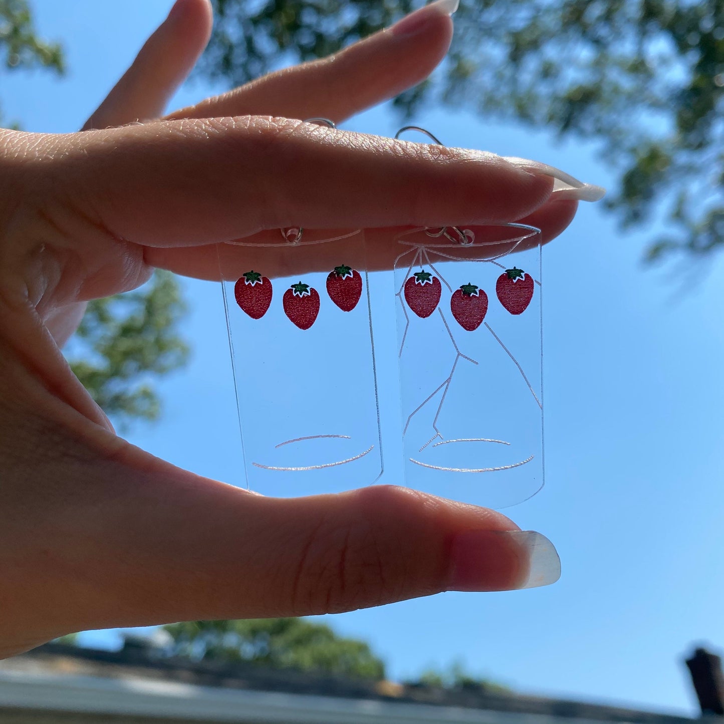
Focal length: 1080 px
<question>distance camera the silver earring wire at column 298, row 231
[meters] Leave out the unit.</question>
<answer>0.17</answer>
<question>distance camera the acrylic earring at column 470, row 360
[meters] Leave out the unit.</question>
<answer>0.17</answer>
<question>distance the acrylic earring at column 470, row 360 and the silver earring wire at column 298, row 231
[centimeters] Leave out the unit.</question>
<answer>3</answer>
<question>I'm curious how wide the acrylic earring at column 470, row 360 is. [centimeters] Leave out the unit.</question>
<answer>2</answer>
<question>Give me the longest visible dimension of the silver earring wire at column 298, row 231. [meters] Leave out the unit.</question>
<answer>0.02</answer>
